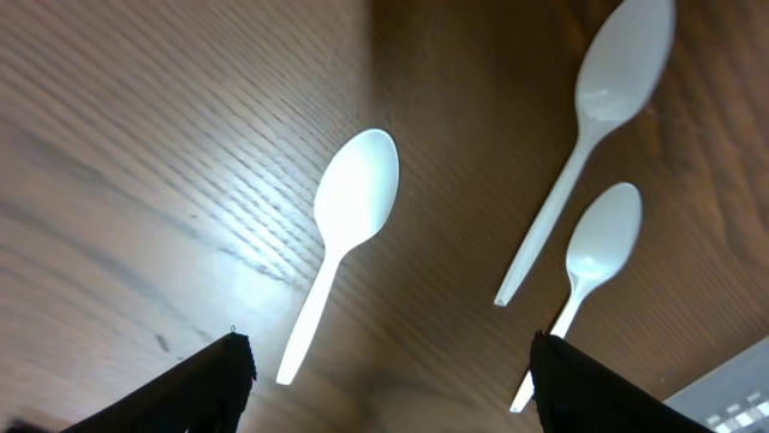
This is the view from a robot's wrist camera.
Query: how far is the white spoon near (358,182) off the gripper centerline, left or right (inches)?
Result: left by 0.5
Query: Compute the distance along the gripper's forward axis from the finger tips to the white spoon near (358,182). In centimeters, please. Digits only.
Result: 10.9
